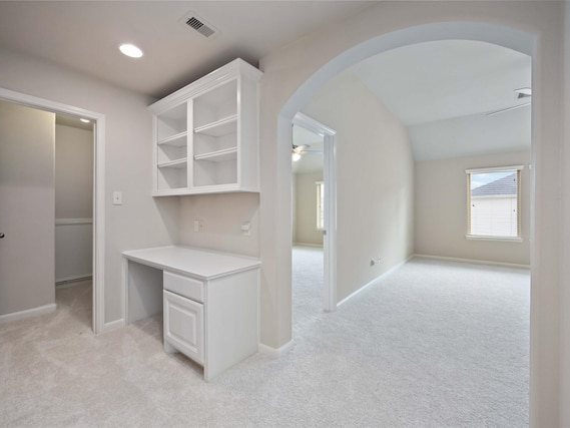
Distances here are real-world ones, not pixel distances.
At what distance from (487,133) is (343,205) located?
4170mm

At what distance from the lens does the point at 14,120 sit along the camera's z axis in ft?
8.82

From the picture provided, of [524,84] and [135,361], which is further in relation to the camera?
[524,84]

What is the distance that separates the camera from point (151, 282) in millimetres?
2808

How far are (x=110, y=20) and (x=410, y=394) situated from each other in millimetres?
3135

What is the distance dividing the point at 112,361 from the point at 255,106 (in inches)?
90.8

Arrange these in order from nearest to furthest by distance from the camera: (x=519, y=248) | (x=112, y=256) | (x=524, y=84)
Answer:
(x=112, y=256), (x=524, y=84), (x=519, y=248)

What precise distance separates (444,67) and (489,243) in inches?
164

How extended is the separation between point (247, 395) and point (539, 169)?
6.56ft

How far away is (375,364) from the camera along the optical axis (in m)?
1.97

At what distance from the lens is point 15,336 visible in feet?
7.49

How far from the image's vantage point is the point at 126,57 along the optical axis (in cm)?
206

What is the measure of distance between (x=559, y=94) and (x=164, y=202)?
3.14m

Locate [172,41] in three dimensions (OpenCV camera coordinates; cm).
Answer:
(-84, -129, 189)

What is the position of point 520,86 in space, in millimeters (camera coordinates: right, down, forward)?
(3437, -1862, 3777)

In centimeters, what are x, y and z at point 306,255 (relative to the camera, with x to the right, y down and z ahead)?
(55, 109, 679)

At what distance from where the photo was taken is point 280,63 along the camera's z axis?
202 cm

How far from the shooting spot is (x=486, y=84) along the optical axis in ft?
12.3

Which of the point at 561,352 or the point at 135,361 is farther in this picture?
the point at 135,361

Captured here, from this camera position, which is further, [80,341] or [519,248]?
[519,248]

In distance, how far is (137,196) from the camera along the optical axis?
264cm

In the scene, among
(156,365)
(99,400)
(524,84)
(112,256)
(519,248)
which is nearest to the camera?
(99,400)

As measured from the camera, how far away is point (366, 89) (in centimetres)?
386
